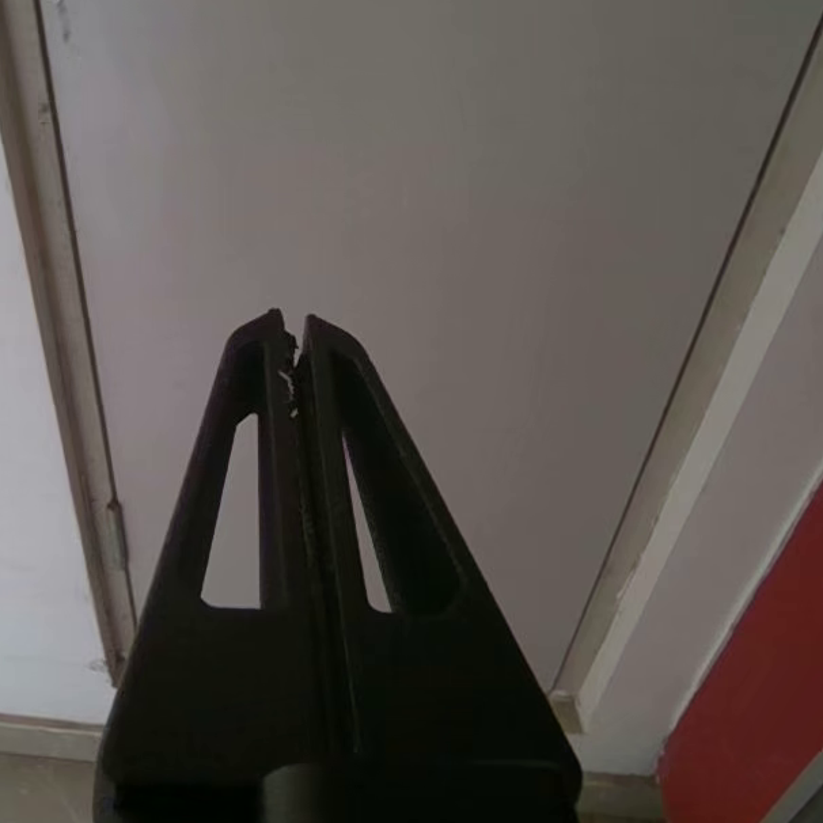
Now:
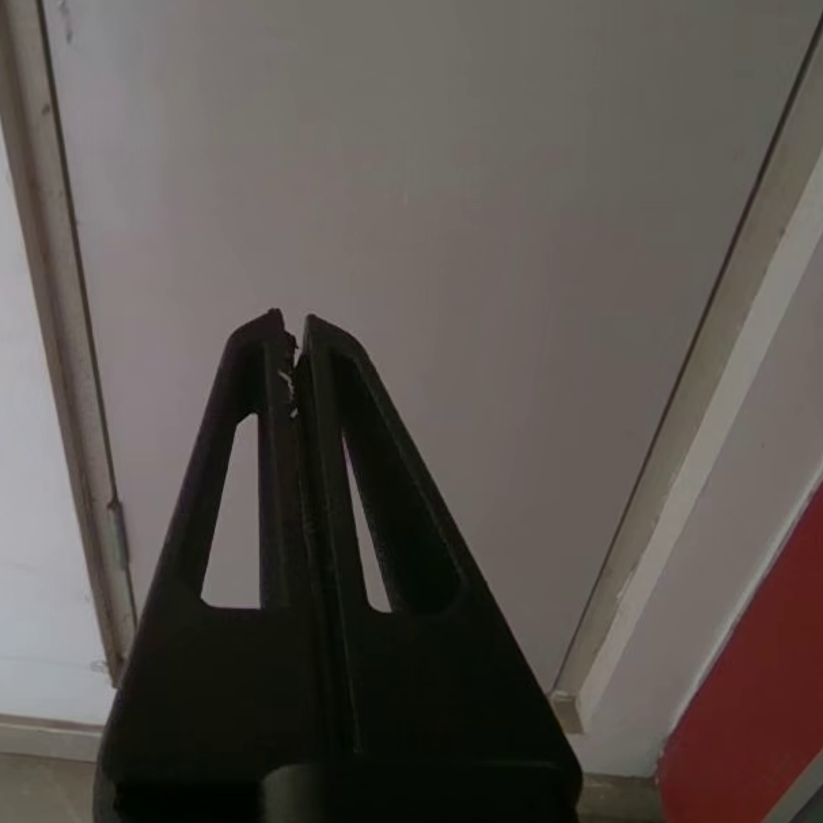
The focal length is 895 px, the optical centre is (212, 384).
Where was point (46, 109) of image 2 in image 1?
[44, 109]
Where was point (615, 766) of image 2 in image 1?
[615, 765]
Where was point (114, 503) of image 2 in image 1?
[113, 503]
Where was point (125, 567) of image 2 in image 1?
[124, 566]
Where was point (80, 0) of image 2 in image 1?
[78, 0]
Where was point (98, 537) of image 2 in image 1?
[97, 537]
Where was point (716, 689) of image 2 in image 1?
[716, 688]
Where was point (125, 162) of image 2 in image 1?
[123, 162]
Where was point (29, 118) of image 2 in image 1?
[26, 119]
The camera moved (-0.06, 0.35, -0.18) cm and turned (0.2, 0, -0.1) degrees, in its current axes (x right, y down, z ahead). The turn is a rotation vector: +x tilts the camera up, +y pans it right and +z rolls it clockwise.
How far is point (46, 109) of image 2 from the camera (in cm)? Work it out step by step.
Match in image 1: (44, 109)
Lens distortion: small
Corrected for the turn = (44, 109) rotated by (-0.2, 0, 0.1) degrees = (45, 112)
Shift in y = 112 - 109 = 3 px, too small to triangulate
Depth ≈ 67.1 cm
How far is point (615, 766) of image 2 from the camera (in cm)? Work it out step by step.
Match in image 1: (615, 765)
Lens distortion: small
Corrected for the turn = (615, 765) rotated by (-0.2, 0, 0.1) degrees = (615, 769)
Shift in y = 769 - 766 = 3 px, too small to triangulate
Depth ≈ 107.2 cm
